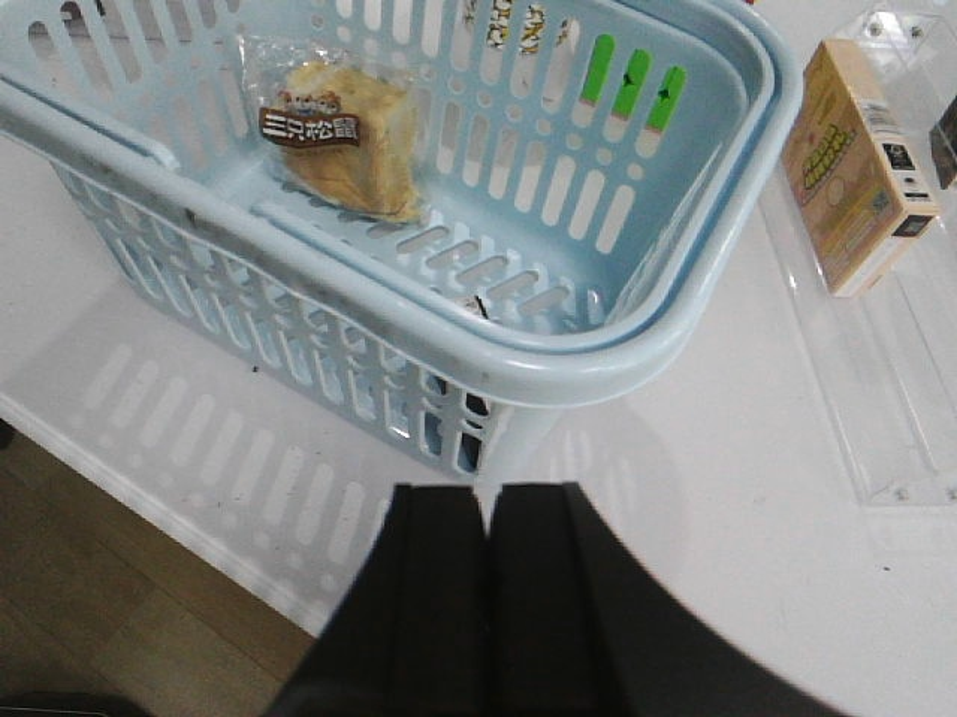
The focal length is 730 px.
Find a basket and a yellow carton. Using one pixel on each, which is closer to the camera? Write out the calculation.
Basket: pixel (600, 160), depth ≈ 40.7 cm
Yellow carton: pixel (856, 179), depth ≈ 46.0 cm
Compare the depths: 40.7 < 46.0
Closer: basket
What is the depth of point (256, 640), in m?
1.101
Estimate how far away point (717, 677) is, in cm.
6.8
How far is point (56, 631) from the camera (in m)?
1.078
